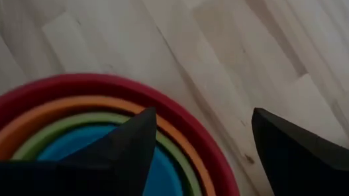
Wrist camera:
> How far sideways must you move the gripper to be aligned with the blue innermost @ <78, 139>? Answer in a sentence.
With respect to the gripper tips, the lateral displacement of the blue innermost @ <78, 139> is 110 millimetres to the left.
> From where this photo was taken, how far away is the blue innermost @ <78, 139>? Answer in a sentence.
As far as I can tell, the blue innermost @ <78, 139> is 202 millimetres from the camera.
